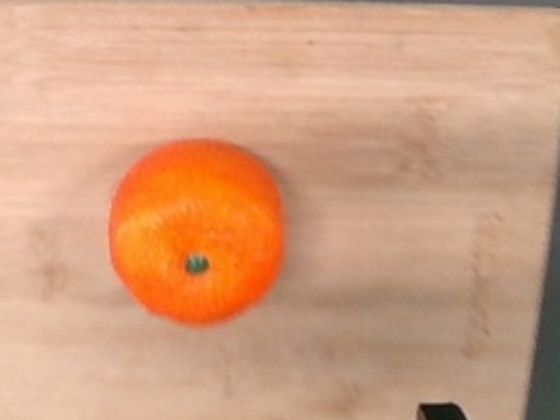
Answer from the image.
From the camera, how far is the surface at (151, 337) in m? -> 0.37 meters.
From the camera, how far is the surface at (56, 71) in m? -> 0.33 meters.
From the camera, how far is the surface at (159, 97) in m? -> 0.33 meters.
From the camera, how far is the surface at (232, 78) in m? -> 0.33 meters.
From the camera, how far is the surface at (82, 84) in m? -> 0.33 meters.
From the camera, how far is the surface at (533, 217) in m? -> 0.36 meters.
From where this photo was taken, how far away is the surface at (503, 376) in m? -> 0.38 meters.
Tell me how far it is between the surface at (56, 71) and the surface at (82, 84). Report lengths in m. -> 0.01 meters.
